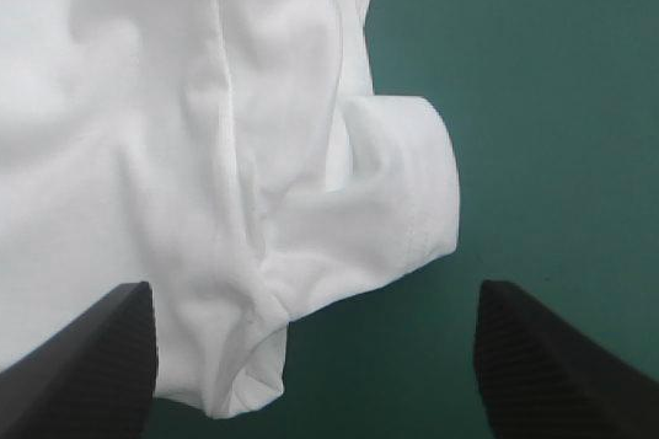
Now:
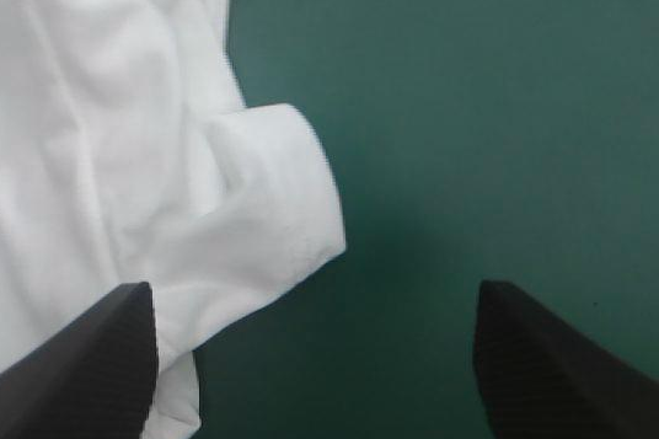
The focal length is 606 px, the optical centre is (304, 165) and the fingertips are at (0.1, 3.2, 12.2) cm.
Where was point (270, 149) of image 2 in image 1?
[407, 137]
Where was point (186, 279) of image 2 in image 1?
[305, 250]
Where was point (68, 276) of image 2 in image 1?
[192, 224]
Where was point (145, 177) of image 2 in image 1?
[287, 144]
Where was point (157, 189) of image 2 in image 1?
[301, 158]
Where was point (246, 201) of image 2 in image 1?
[381, 184]
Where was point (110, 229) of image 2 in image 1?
[246, 187]
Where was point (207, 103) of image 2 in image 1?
[345, 83]
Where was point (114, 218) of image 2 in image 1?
[253, 177]
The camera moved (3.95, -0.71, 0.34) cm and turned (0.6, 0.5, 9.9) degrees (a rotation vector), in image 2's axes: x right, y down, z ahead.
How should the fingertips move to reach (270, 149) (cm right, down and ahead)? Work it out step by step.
Match in image 1: (407, 137)
Lens distortion: small
Without the rotation = (407, 137) rotated by (-0.6, -0.5, -9.9) degrees = (396, 127)
Disparity in x = 396 - 270 = 126 px
Pixels from centre = 396 - 304 = 92 px
Depth = (focal length * move right - pixels from centre * move ahead) / disparity = (606 * 3.95 - 92 * 0.34) / 126 = (2393.7 - 31.28) / 126 = 2362.42 / 126 = 18.7 cm
Right of the camera = (x - centre x) * depth / focal length = (270 - 304) * 18.7 / 606 = -1.0 cm
Down from the camera = (y - centre y) * depth / focal length = (149 - 165) * 18.7 / 606 = -0.5 cm
Offset = (right, down, depth) - fingertips = (-1.0, -0.5, 18.7) - (0.1, 3.2, 12.2) = (-1.1, -3.7, 6.5) cm
Between the fingers? no
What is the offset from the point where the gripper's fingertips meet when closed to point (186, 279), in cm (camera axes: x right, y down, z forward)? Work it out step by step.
Match in image 1: (305, 250)
Lens distortion: small
Without the rotation = (305, 250) rotated by (-0.6, -0.5, -9.9) degrees = (315, 255)
Disparity in x = 315 - 186 = 129 px
Pixels from centre = 315 - 304 = 11 px
Depth = (focal length * move right - pixels from centre * move ahead) / disparity = (606 * 3.95 - 11 * 0.34) / 129 = (2393.7 - 3.74) / 129 = 2389.96 / 129 = 18.5 cm
Right of the camera = (x - centre x) * depth / focal length = (186 - 304) * 18.5 / 606 = -3.6 cm
Down from the camera = (y - centre y) * depth / focal length = (279 - 165) * 18.5 / 606 = 3.5 cm
Offset = (right, down, depth) - fingertips = (-3.6, 3.5, 18.5) - (0.1, 3.2, 12.2) = (-3.7, 0.3, 6.3) cm
Between the fingers? no
